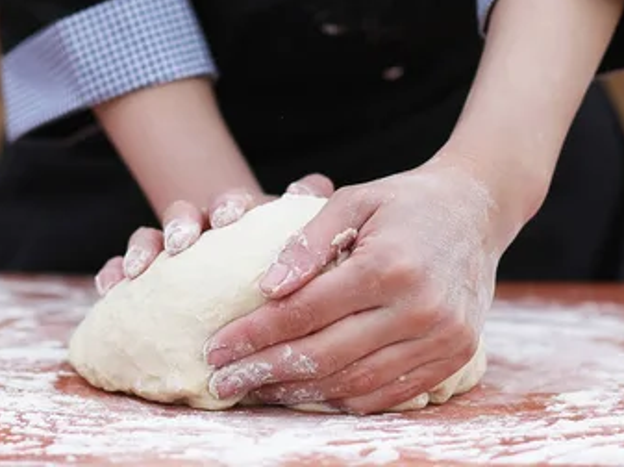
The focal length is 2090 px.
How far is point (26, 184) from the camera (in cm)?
159.1
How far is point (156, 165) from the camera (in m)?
1.31
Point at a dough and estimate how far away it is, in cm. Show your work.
Location: (199, 308)
Endpoints: (73, 338), (484, 349)
Span in the image = sqrt((484 - 73)**2 + (349 - 338)**2) = 411 px
Actual span ~ 23.0 cm
Depth = focal length * actual span / span in the image = 2090 * 23.0 / 411 = 117.0 cm
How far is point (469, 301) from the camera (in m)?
1.12
